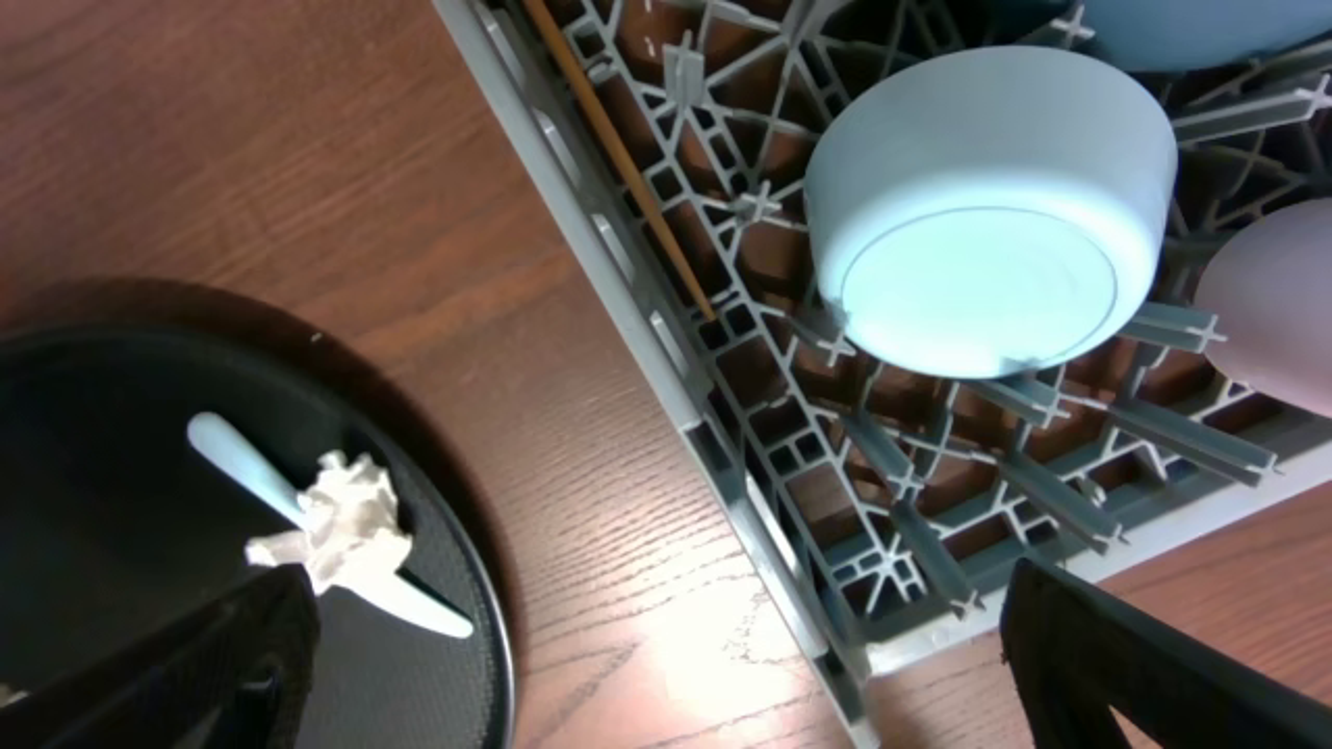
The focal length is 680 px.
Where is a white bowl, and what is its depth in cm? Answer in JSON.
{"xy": [991, 173], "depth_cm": 18.3}
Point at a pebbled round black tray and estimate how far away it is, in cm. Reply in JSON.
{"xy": [127, 521], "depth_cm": 35.1}
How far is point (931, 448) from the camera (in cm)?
29.6
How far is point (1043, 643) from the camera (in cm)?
8.7
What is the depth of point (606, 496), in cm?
33.9
